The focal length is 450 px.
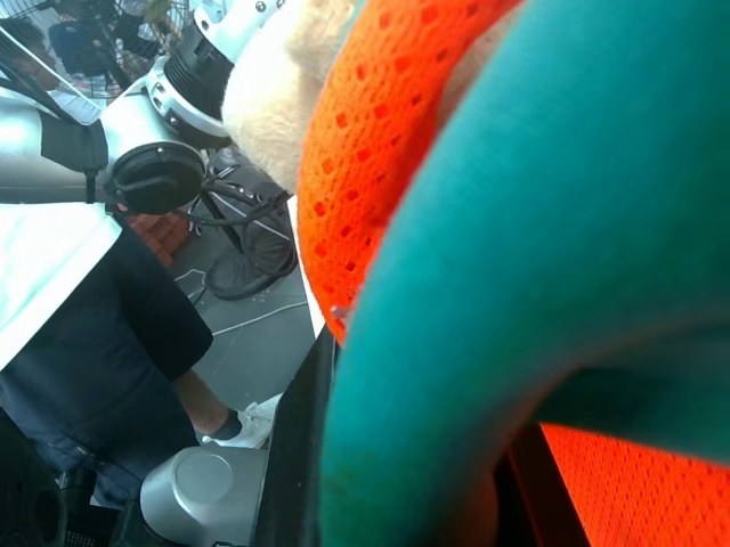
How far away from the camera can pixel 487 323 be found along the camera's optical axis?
50 millimetres

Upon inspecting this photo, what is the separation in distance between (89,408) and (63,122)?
478 mm

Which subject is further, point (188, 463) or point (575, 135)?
point (188, 463)

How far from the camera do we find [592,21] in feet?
0.15

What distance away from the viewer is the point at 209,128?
286 mm

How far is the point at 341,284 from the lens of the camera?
0.07 meters

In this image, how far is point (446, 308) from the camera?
0.164 ft

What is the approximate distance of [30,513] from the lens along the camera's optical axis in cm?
22.8

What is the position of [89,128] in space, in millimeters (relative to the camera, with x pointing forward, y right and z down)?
(277, -168, -91)

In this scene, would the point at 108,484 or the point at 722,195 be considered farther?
the point at 108,484

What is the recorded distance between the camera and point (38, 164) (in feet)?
0.85

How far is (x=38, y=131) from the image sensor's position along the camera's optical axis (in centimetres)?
25.9

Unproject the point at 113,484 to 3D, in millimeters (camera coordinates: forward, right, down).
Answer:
(640, -353, 305)

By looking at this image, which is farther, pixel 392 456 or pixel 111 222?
pixel 111 222

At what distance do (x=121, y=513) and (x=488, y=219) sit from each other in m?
0.46

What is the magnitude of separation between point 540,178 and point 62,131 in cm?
30.6

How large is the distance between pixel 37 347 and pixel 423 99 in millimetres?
677

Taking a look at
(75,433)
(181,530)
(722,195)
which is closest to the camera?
(722,195)

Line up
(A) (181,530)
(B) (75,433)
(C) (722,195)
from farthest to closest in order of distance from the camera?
1. (B) (75,433)
2. (A) (181,530)
3. (C) (722,195)

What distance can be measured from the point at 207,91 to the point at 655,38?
0.27m

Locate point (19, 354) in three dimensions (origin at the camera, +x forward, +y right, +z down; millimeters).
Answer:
(562, -429, 104)

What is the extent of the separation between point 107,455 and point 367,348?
0.72m

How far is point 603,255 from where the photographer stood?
48 mm
